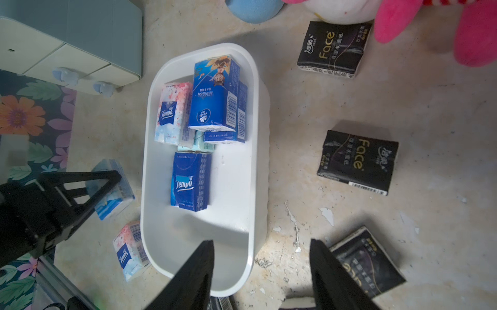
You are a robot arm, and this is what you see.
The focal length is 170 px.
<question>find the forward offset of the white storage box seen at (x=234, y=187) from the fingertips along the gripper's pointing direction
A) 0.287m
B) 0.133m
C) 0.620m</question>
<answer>B</answer>
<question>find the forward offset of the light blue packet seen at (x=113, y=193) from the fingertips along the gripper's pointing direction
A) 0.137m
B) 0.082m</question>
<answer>A</answer>
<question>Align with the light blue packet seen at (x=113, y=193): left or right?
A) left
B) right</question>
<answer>A</answer>
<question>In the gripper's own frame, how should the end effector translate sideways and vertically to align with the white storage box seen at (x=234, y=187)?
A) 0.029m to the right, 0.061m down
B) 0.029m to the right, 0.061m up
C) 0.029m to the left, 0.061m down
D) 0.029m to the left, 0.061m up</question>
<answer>C</answer>
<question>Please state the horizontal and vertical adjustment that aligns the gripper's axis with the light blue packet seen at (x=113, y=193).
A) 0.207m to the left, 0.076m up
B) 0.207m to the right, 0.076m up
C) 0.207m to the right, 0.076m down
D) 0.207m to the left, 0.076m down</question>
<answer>D</answer>
